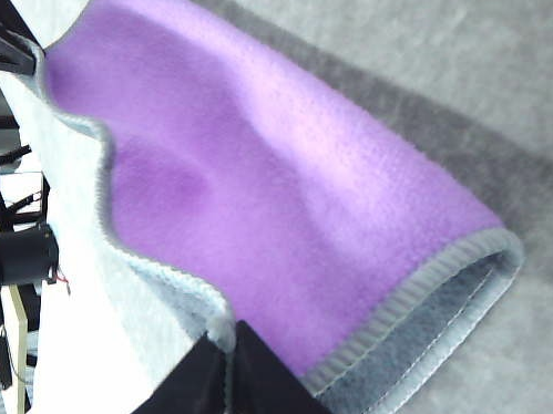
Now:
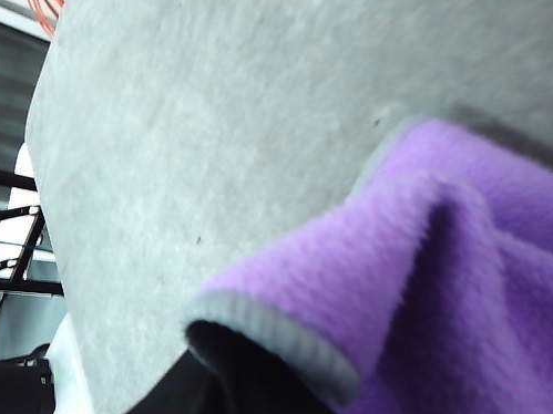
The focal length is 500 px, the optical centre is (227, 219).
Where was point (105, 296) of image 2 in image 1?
[62, 161]
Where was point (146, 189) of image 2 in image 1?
hidden
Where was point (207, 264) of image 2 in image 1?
hidden
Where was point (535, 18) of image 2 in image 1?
out of view
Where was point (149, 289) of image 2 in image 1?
[78, 142]
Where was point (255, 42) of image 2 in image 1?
out of view
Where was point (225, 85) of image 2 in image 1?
out of view
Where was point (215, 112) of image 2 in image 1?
[79, 5]
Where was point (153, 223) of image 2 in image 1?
hidden
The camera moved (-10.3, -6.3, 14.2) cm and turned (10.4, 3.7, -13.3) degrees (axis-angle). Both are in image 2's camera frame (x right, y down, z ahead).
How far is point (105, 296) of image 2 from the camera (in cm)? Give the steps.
Match in image 1: (62, 161)
Lens distortion: small
Corrected for the turn = (62, 161) rotated by (-10.4, -3.7, 13.3) degrees = (35, 210)
Shift in y = 210 - 296 = -86 px
Pixels from centre = 210 - 219 = -9 px
Depth = (focal length · move down - pixels from centre · move ahead) / shift = (500 · (-6.3) - (-9) · 14.2) / (-86) = (-3150 - (-127.8)) / (-86) = -3022.2 / (-86) = 35.1 cm
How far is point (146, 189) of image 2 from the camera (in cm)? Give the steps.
Match in image 1: hidden, so can't triangulate
Estimated depth ≈ 32.9 cm
